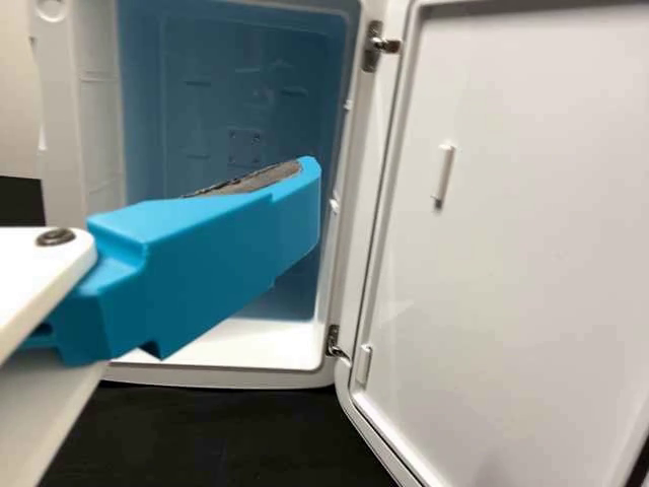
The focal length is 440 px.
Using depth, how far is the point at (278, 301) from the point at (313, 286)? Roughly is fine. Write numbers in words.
fifty-eight millimetres
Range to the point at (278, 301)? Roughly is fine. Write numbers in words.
five hundred fifty-three millimetres
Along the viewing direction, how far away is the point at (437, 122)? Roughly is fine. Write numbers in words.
two hundred ninety-one millimetres
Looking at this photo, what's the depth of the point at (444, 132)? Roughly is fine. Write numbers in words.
two hundred eighty-six millimetres
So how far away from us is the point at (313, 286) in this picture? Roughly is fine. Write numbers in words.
five hundred eighty-seven millimetres
